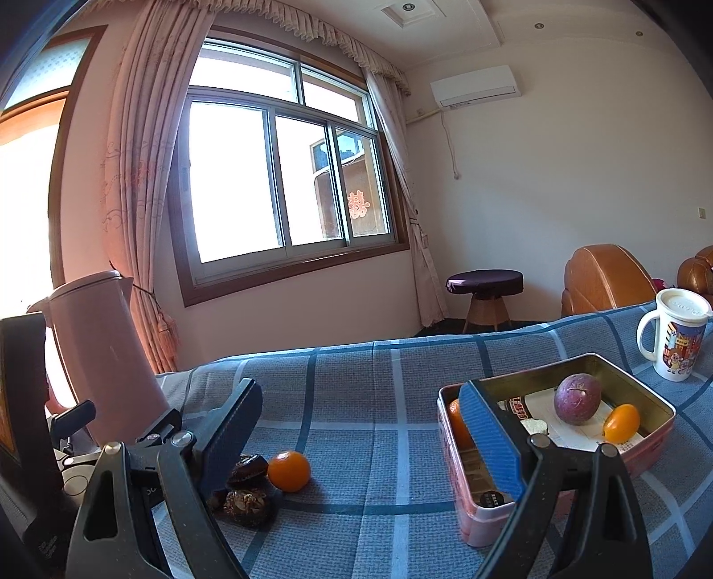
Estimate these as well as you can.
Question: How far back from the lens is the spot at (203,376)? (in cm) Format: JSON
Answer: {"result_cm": 34.7}

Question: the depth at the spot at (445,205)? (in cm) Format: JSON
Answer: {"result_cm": 230.9}

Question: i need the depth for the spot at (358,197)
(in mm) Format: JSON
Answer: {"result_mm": 1961}

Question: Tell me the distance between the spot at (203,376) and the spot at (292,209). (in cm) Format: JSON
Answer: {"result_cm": 132.2}

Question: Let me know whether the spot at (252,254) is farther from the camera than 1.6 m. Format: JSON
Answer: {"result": false}

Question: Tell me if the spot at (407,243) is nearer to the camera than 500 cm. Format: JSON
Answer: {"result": true}

